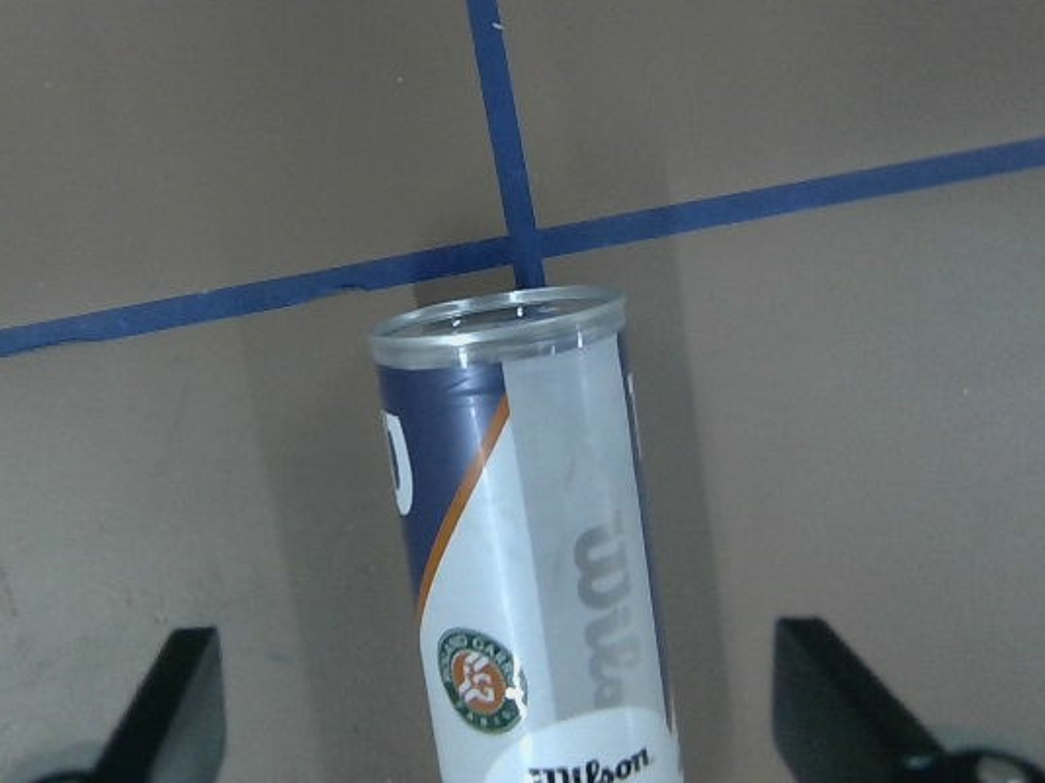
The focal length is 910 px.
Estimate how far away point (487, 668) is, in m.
0.25
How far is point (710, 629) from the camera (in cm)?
32.0
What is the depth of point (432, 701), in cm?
26.9
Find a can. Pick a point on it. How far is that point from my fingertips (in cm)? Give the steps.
Where the fingertips would meet: at (491, 644), depth ≈ 16.0 cm
Can: at (508, 420), depth ≈ 23.5 cm
Ahead = object depth - fingertip depth = 23.5 - 16.0 = 7.5 cm
Right of the fingertips ≈ 1.0 cm
Down from the fingertips ≈ -3.1 cm
Total distance = sqrt(ahead^2 + right^2 + down^2) = sqrt(7.5^2 + 1.0^2 + (-3.1)^2) = 8.2 cm
